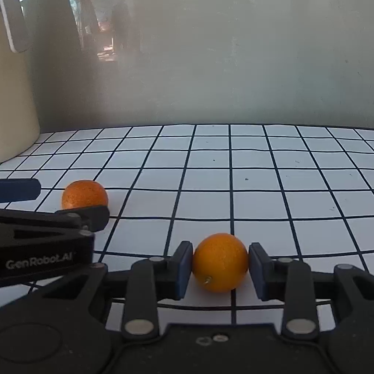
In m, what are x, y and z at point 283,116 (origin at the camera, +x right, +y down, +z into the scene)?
(0.148, -0.110, 0.399)

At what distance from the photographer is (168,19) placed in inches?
13.55

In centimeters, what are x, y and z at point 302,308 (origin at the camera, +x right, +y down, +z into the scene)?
(2.9, 3.2, 6.2)

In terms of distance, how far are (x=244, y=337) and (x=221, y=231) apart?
14.7 cm

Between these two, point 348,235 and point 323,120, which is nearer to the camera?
point 348,235

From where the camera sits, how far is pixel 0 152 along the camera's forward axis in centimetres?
33.7

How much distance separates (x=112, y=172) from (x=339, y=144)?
26.7 cm

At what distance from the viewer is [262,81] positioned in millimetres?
376

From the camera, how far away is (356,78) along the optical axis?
34.6cm

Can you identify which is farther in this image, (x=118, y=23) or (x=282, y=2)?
(x=118, y=23)

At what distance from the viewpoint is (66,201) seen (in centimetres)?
20.9

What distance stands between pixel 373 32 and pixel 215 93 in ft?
0.892

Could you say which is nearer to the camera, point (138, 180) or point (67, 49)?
point (138, 180)

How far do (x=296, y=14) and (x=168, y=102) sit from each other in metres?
0.236

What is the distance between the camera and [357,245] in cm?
16.8

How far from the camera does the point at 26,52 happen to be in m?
0.383

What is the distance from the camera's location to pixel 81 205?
0.210m
